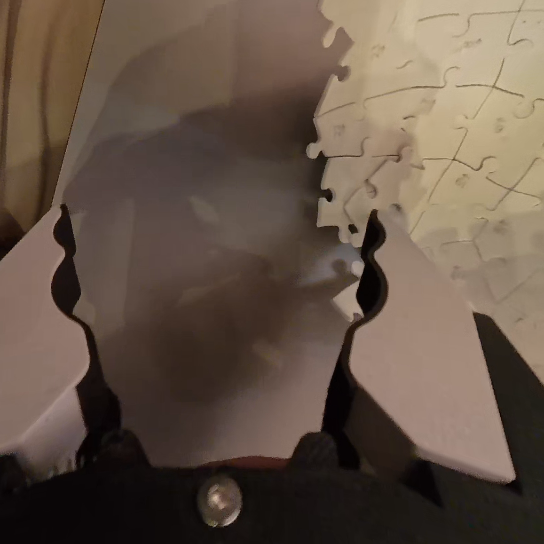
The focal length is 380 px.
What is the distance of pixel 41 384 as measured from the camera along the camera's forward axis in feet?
0.21

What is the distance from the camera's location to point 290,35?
0.15 m

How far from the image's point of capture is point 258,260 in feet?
0.51

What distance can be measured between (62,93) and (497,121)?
18.2 cm

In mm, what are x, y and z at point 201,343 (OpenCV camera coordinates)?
(-30, 28, 152)

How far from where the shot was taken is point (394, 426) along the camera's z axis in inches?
2.70

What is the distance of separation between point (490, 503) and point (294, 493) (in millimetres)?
28

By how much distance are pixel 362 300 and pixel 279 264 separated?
2.01 inches

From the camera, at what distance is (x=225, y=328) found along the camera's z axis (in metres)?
0.15

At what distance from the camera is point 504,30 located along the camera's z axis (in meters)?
0.13

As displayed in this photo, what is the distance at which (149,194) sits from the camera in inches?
5.62

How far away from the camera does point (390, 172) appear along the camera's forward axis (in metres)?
0.15

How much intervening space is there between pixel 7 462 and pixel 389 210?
0.14 metres

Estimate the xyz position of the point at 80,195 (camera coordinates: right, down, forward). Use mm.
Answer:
(-76, -30, 137)

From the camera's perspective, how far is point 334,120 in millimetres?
140

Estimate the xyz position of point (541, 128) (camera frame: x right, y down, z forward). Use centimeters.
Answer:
(9.0, -5.0, 14.1)

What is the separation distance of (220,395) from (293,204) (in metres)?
0.08
